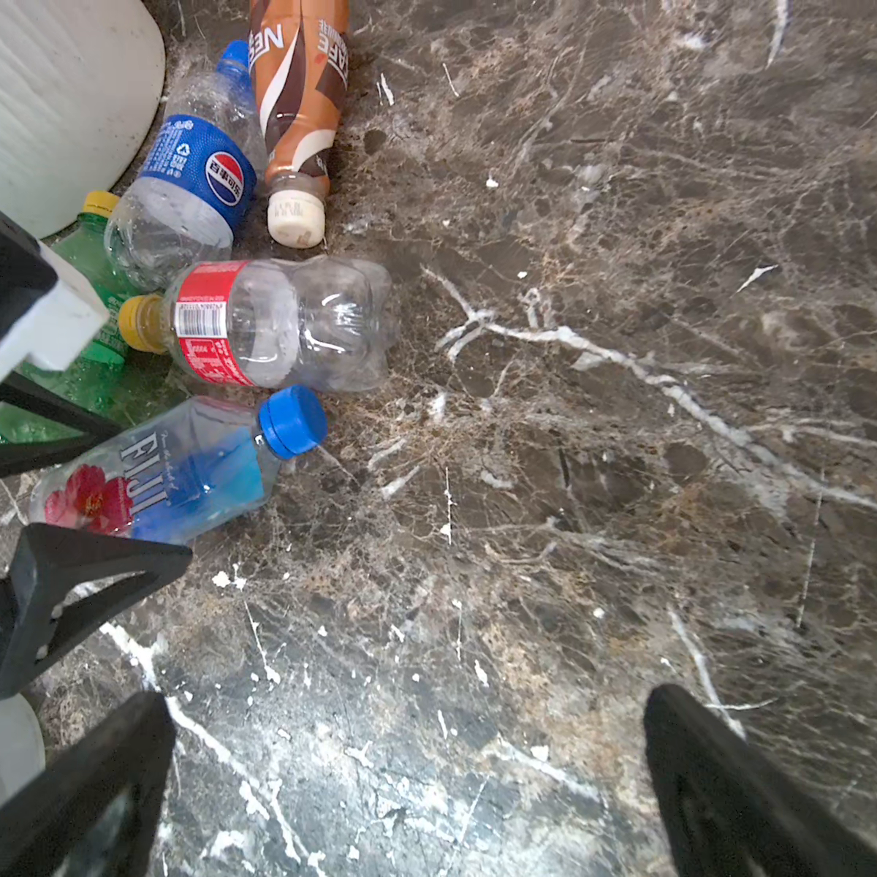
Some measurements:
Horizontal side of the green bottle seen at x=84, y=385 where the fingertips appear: right
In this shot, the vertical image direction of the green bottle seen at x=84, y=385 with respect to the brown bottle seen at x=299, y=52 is down.
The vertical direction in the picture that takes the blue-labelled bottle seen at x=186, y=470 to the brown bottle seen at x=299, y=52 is up.
